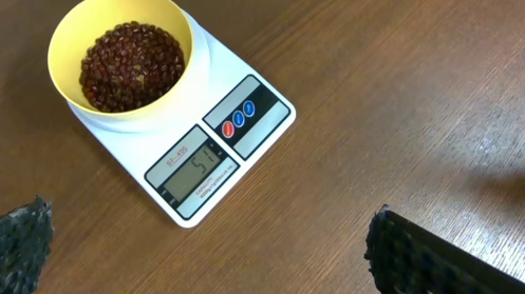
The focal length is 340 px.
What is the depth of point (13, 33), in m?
0.39
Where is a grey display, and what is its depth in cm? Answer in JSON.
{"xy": [192, 173], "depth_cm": 30.5}
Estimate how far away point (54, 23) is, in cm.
39.4
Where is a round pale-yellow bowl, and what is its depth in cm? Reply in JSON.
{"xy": [66, 31], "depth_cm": 29.5}
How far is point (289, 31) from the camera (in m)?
0.38
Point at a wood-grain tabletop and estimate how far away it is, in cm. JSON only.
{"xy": [405, 73], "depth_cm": 36.0}
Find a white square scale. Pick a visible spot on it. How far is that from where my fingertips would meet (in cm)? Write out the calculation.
Where the fingertips would meet: at (211, 226), depth ≈ 9.5 cm
White square scale: at (213, 62), depth ≈ 34.1 cm
Forward = object depth − fingertip depth = 34.1 − 9.5 = 24.6 cm
Right of the fingertips ≈ 0.0 cm
Down from the fingertips ≈ -7.6 cm
Straight-line distance = √(forward² + right² + down²) = √(24.6² + 0.0² + (-7.6)²) = 25.7 cm
